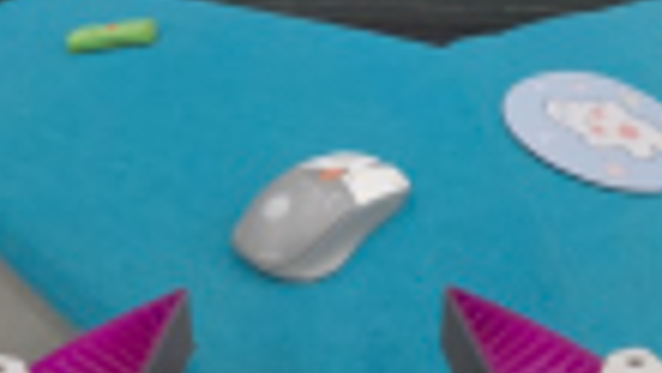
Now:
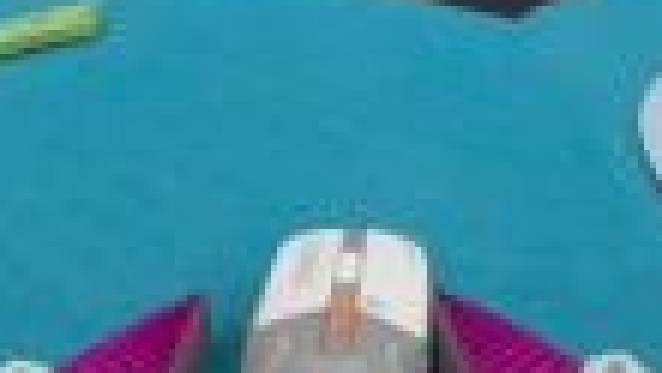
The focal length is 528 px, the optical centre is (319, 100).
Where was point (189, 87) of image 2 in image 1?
[220, 73]
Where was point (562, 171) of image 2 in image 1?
[445, 120]
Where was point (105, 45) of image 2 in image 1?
[158, 48]
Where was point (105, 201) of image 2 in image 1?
[170, 125]
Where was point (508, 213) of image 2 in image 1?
[407, 136]
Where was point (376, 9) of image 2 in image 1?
[344, 36]
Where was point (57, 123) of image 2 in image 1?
[131, 88]
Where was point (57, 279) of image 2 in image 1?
[141, 160]
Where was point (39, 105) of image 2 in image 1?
[115, 78]
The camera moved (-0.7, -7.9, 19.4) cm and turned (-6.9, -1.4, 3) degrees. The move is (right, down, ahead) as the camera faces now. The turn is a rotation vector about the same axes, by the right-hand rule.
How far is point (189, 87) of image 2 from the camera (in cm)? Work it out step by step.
Match in image 1: (220, 73)
Lens distortion: small
Corrected for the turn = (220, 73) rotated by (6.9, 1.4, -3) degrees = (229, 14)
Parallax in y = 14 - 87 = -73 px
Pixels from centre = 14 - 100 = -86 px
Depth = (focal length * move down - pixels from centre * move ahead) / parallax = (528 * (-7.9) - (-86) * 19.4) / (-73) = (-4171.2 - (-1668.4)) / (-73) = -2502.8 / (-73) = 34.3 cm
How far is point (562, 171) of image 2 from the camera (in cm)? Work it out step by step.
Match in image 1: (445, 120)
Lens distortion: too large to triangulate
Depth by eye: about 25.4 cm
